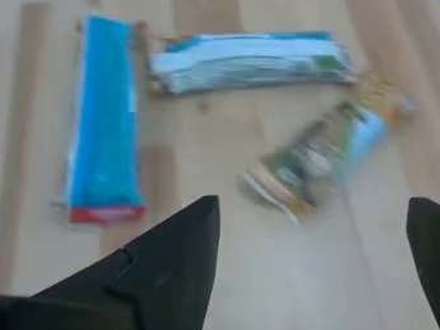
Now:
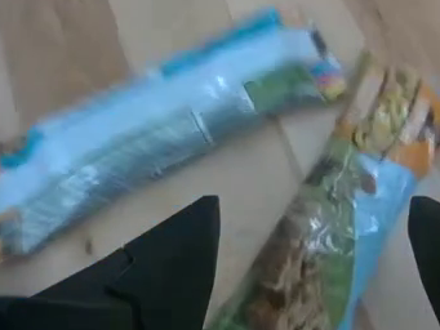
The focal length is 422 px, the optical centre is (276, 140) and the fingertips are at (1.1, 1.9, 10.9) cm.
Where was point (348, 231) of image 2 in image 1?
[350, 136]
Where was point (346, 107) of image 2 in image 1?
[355, 89]
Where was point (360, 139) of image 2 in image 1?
[363, 101]
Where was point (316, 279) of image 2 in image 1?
[331, 150]
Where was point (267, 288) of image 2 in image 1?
[307, 143]
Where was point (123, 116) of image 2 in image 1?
[246, 48]
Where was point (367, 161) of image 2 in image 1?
[365, 110]
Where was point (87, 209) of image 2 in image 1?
[214, 85]
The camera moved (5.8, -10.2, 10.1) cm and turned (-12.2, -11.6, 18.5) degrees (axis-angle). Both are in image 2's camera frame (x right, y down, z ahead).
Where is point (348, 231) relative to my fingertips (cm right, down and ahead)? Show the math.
Match in image 1: (350, 136)
Lens distortion: small
Corrected for the turn = (350, 136) rotated by (12.2, 11.6, -18.5) degrees = (424, 3)
Parallax in y = 3 − 231 = -228 px
Pixels from centre = 3 − 140 = -137 px
Depth = (focal length × move down − pixels from centre × move ahead) / parallax = (422 × (-10.2) − (-137) × 10.1) / (-228) = (-4304.4 − (-1383.7)) / (-228) = -2920.7 / (-228) = 12.8 cm
Right of the camera = (x − centre x) × depth / focal length = (348 − 276) × 12.8 / 422 = 2.2 cm
Down from the camera = (y − centre y) × depth / focal length = (231 − 140) × 12.8 / 422 = 2.8 cm
Offset = (right, down, depth) − fingertips = (2.2, 2.8, 12.8) − (1.1, 1.9, 10.9) = (1.1, 0.9, 1.9) cm
Between the fingers? maybe
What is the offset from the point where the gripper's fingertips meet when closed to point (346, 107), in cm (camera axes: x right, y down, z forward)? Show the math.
Match in image 1: (355, 89)
Lens distortion: small
Corrected for the turn = (355, 89) rotated by (12.2, 11.6, -18.5) degrees = (416, -51)
Parallax in y = -51 − 107 = -158 px
Pixels from centre = -51 − 140 = -191 px
Depth = (focal length × move down − pixels from centre × move ahead) / parallax = (422 × (-10.2) − (-191) × 10.1) / (-158) = (-4304.4 − (-1929.1)) / (-158) = -2375.3 / (-158) = 15.0 cm
Right of the camera = (x − centre x) × depth / focal length = (346 − 276) × 15.0 / 422 = 2.5 cm
Down from the camera = (y − centre y) × depth / focal length = (107 − 140) × 15.0 / 422 = -1.2 cm
Offset = (right, down, depth) − fingertips = (2.5, -1.2, 15.0) − (1.1, 1.9, 10.9) = (1.4, -3.1, 4.1) cm
Between the fingers? no
